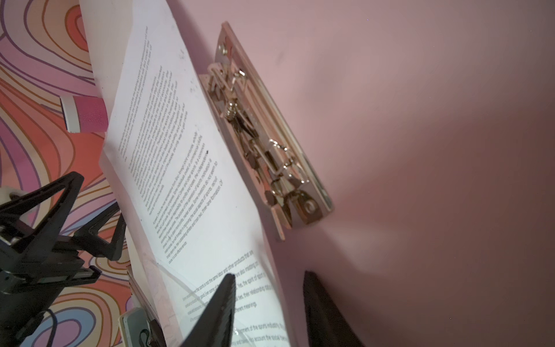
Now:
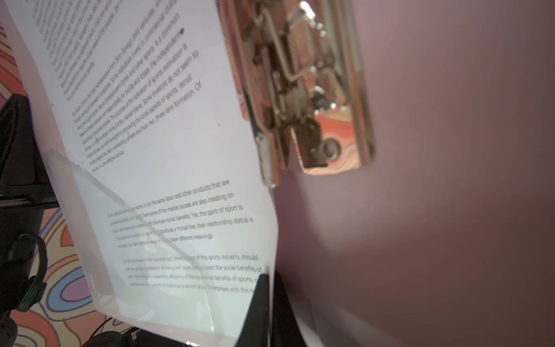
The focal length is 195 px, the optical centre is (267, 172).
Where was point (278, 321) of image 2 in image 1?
on the gripper
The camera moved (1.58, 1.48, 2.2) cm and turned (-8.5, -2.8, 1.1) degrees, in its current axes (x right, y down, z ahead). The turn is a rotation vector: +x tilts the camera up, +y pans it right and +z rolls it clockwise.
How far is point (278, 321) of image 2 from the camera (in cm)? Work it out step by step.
In image 1: it moves with the camera, so can't triangulate
Depth by eye: about 6.4 cm
